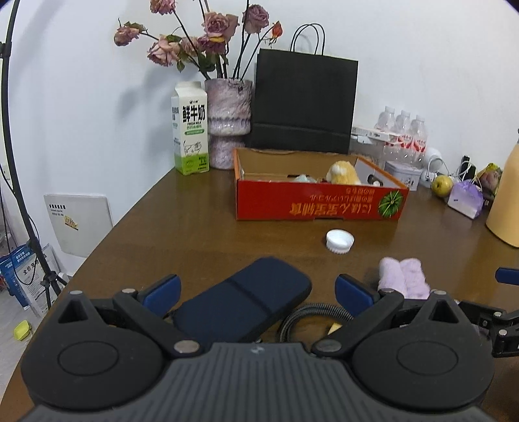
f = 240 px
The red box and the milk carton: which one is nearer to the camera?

The red box.

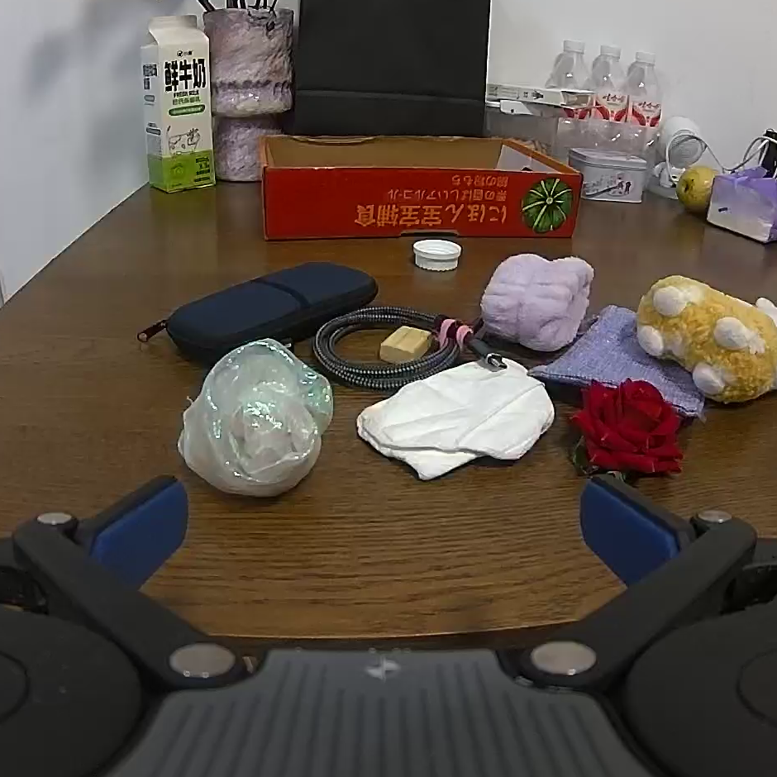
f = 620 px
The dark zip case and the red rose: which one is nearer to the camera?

The red rose.

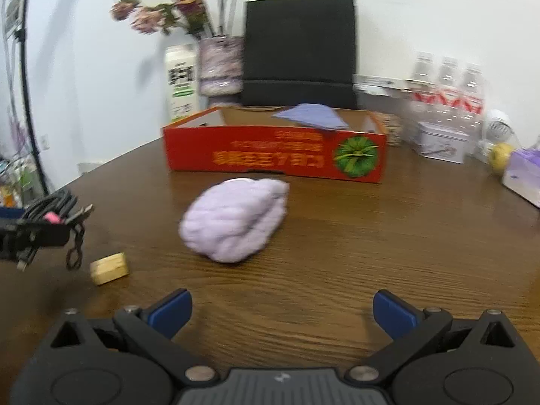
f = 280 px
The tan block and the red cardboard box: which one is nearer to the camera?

The tan block.

